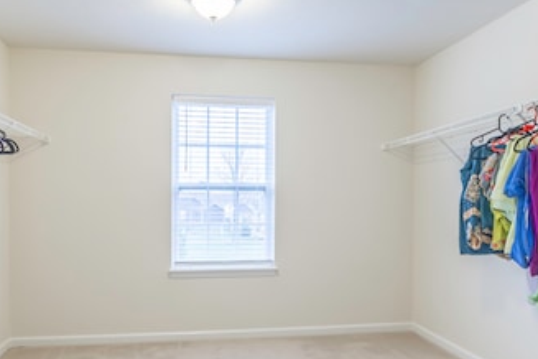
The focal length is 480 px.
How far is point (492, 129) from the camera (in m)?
3.320
